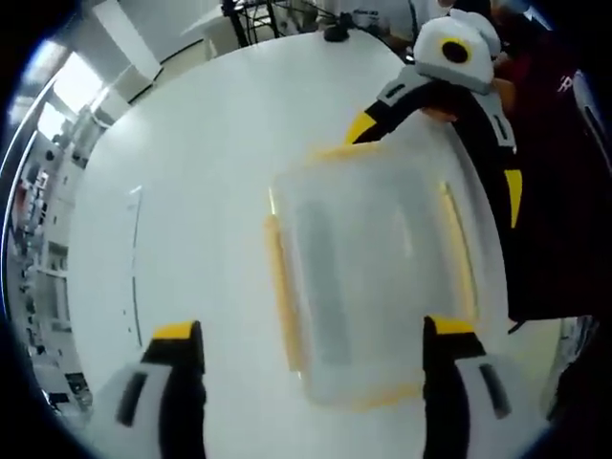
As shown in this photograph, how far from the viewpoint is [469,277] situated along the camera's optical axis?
18.8 cm

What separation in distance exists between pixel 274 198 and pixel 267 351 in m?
0.185

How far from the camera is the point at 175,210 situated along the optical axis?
0.262m

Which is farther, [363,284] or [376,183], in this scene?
[376,183]

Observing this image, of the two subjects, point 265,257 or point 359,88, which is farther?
point 359,88

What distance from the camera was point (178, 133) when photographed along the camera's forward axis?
0.314 meters

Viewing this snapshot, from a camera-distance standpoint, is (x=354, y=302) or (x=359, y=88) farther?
(x=359, y=88)

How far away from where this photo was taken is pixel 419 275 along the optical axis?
7.87 inches

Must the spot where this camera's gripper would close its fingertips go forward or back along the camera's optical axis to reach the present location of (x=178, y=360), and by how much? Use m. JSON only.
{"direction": "back", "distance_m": 0.068}

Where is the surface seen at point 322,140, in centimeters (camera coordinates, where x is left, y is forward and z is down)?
(-1.8, 25.9, -12.3)

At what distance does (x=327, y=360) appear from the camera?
0.189 m

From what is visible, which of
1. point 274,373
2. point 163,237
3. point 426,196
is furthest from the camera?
point 163,237

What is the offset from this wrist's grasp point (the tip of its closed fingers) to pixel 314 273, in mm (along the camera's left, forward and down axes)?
(-7, 91, -2)

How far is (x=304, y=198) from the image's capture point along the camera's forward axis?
0.239m

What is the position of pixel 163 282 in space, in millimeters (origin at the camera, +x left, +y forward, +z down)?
(217, 235, 80)

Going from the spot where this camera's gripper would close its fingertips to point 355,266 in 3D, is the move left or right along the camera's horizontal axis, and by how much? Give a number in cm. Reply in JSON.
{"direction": "right", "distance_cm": 5.2}

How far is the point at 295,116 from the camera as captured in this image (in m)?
0.277

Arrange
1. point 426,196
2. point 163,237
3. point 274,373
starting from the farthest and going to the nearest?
point 163,237, point 426,196, point 274,373

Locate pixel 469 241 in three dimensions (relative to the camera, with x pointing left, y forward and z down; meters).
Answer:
(-0.206, 0.200, 0.016)

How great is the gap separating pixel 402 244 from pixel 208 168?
0.289 meters

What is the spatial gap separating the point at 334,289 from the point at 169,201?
11.18 inches

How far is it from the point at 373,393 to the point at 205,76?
73.1 cm

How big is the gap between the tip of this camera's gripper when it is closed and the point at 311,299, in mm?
89

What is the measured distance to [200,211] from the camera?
0.835 feet

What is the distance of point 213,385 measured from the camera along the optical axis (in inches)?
7.46

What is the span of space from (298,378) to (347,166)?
0.265 m

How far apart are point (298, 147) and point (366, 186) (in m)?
0.106
